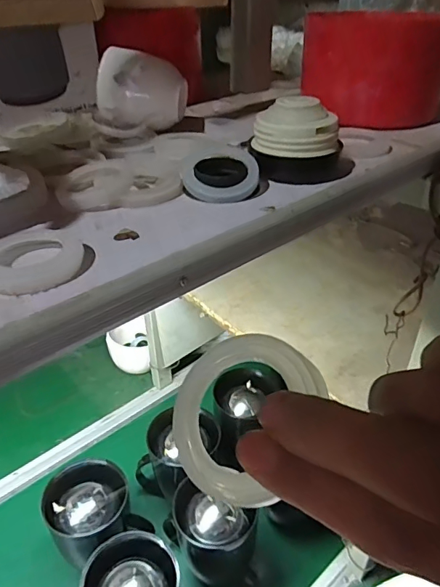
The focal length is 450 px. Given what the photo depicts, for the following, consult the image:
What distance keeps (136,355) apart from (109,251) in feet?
2.915

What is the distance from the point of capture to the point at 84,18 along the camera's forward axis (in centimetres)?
44.2

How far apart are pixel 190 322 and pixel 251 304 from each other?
0.248 meters

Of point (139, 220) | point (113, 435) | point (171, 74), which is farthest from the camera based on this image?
point (113, 435)

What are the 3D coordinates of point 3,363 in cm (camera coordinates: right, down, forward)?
(-9.6, 3.1, 20.0)

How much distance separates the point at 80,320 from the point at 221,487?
4.51 inches

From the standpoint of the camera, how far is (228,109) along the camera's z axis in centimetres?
56.1

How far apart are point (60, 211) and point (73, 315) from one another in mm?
125

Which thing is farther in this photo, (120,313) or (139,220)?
(139,220)

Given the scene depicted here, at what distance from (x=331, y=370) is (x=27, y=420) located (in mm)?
739

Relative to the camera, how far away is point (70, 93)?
0.481 metres

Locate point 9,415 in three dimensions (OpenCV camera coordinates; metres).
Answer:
(-0.494, 0.286, 1.059)

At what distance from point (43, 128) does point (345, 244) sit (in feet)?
2.522

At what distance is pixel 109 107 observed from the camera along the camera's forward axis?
1.462ft

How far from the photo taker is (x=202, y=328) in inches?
45.47

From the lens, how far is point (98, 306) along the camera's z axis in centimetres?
23.1

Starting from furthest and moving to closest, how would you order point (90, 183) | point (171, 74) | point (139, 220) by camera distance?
point (171, 74) > point (90, 183) > point (139, 220)

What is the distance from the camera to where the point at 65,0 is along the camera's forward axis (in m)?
0.426

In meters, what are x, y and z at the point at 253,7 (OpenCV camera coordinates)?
(0.036, -0.308, 0.487)

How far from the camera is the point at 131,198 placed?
326mm

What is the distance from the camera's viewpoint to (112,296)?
0.237 meters

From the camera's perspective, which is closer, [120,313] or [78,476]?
[120,313]
